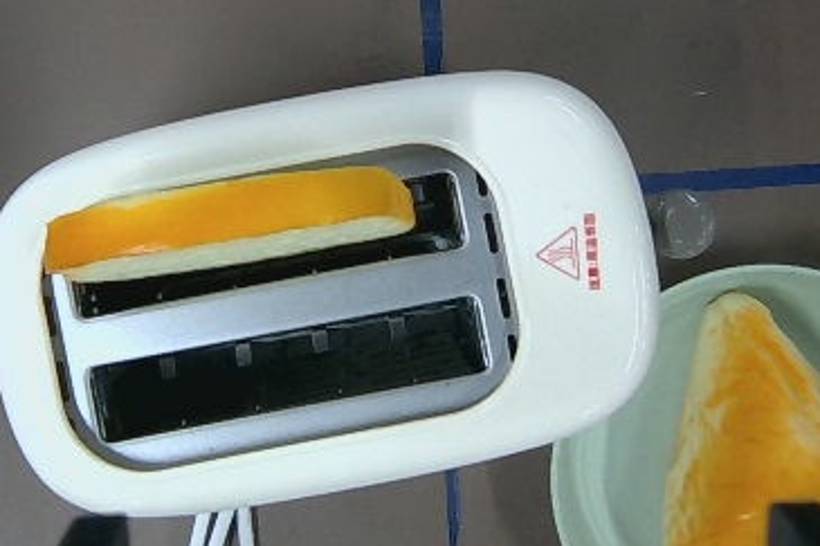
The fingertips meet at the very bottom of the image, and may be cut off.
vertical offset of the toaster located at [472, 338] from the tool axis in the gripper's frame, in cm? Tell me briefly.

Move the gripper 2.5 centimeters down.

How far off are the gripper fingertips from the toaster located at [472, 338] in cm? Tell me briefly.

The gap is 19.2 centimeters.

